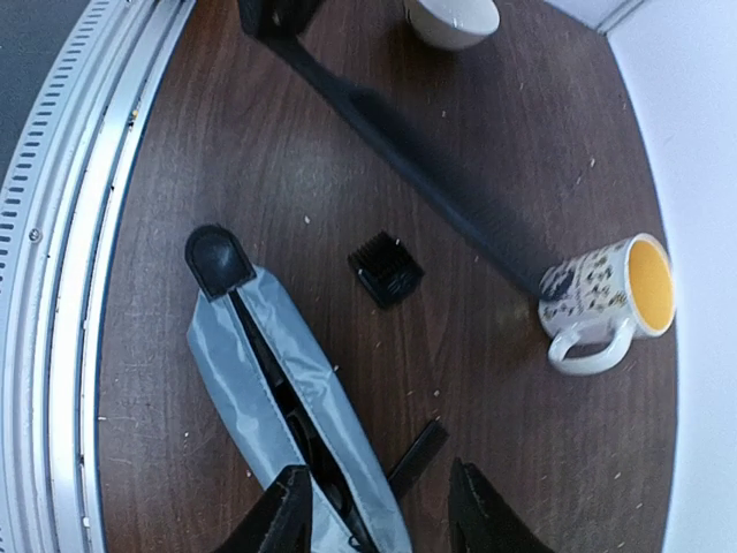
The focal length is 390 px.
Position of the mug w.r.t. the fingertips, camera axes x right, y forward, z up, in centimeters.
19.1, 19.5, 3.3
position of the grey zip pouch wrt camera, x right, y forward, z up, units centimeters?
-4.6, 19.9, -5.7
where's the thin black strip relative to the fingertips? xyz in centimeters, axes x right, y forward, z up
3.4, 20.7, -9.1
